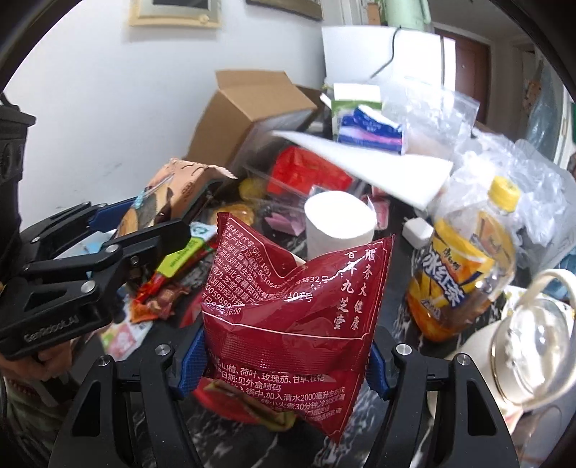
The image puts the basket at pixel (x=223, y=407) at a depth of 152mm.
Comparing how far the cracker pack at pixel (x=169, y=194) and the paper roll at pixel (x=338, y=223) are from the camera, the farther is the paper roll.
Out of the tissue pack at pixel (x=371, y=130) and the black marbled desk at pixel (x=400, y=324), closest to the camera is the black marbled desk.
